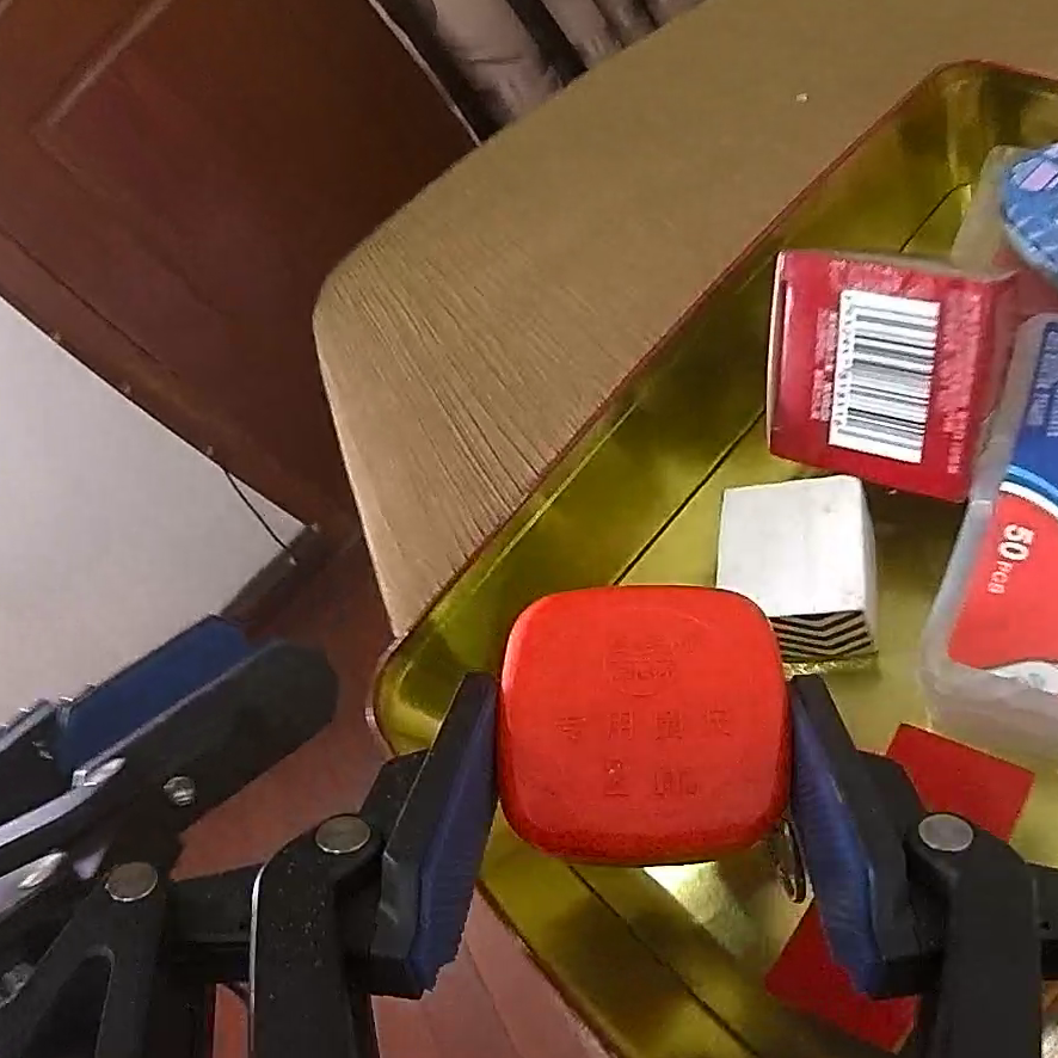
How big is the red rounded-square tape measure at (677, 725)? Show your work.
True size ≈ 4.6 cm
Endpoints: (499, 725), (787, 725)
Apparent size = 787 - 499 = 288 px
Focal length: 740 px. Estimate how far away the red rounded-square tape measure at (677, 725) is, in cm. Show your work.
Distance = focal length · true size / apparent size = 740 · 4.6 / 288 = 11.8 cm
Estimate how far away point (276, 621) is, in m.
1.311
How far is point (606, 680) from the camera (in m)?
0.118
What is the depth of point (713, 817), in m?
0.101
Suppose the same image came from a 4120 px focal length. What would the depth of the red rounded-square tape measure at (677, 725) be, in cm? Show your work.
Distance = focal length · true size / apparent size = 4120 · 4.6 / 288 = 65.8 cm
